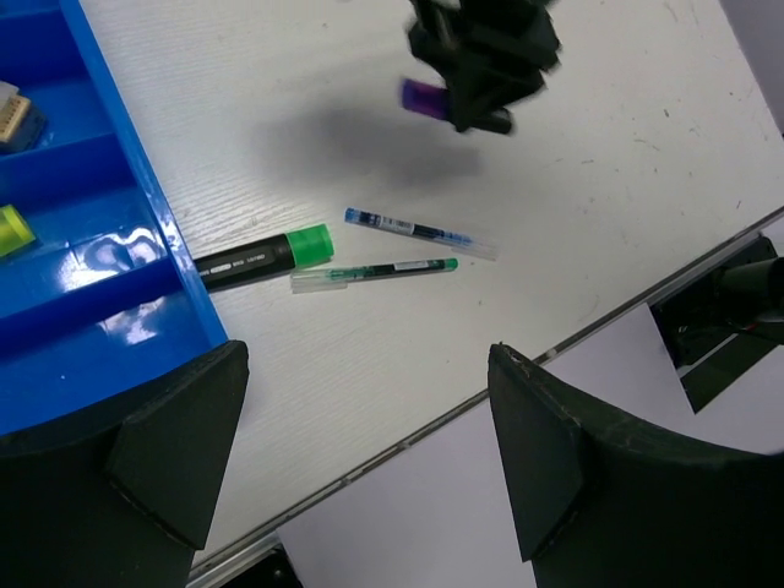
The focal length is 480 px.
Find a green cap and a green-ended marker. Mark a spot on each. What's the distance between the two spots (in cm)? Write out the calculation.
Green cap: at (311, 244), depth ~ 36.4 cm
Green-ended marker: at (311, 281), depth ~ 37.0 cm
Offset across the image ~ 2.8 cm
Depth offset = 37.0 - 36.4 = 0.6 cm
Straight-line distance = sqrt(offset across the image**2 + depth offset**2) = sqrt(2.8**2 + 0.6**2) = 2.9 cm
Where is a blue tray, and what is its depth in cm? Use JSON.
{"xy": [107, 309], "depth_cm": 31.7}
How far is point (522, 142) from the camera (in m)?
0.46
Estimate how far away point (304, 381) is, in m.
0.36
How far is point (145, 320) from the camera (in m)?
0.33
